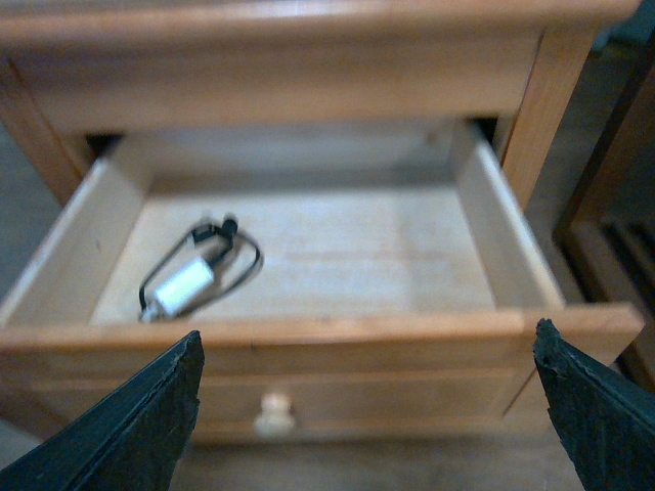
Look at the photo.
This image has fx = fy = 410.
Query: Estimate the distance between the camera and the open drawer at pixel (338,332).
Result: The camera is 20 cm from the open drawer at pixel (338,332).
